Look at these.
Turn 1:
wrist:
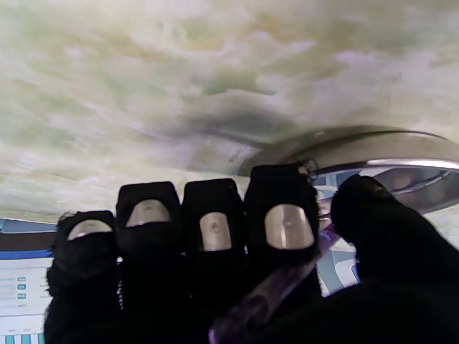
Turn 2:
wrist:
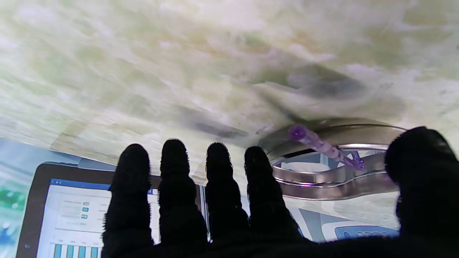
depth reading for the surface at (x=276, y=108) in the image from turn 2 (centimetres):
13
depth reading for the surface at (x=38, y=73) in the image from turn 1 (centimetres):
10
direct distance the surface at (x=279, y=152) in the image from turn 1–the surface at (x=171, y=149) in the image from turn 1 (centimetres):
6
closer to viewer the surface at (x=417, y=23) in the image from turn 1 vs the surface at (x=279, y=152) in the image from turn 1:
surface at (x=417, y=23) in the image from turn 1
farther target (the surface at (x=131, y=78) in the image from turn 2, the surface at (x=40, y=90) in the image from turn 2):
surface at (x=40, y=90) in the image from turn 2
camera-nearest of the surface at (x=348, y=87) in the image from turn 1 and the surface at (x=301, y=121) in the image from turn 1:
surface at (x=348, y=87) in the image from turn 1
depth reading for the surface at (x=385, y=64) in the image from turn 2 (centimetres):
9
